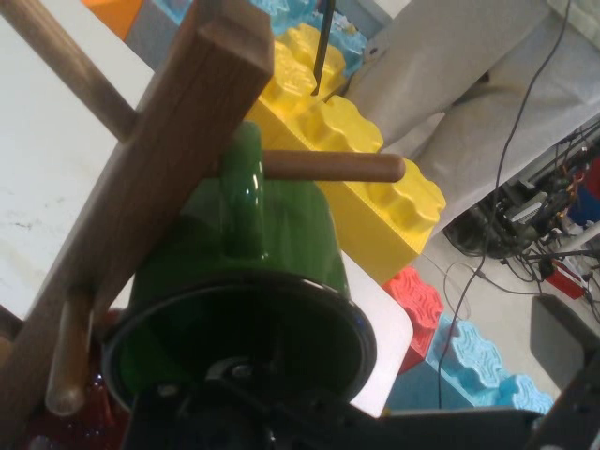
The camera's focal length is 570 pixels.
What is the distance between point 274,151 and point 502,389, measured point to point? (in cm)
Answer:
102.5 cm
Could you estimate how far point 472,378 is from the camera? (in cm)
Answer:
102.3 cm
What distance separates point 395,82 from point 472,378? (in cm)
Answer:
54.0 cm
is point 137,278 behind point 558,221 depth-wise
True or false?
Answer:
False
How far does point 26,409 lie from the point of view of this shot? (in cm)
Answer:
27.4 cm
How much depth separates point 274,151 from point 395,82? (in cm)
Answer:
76.2 cm
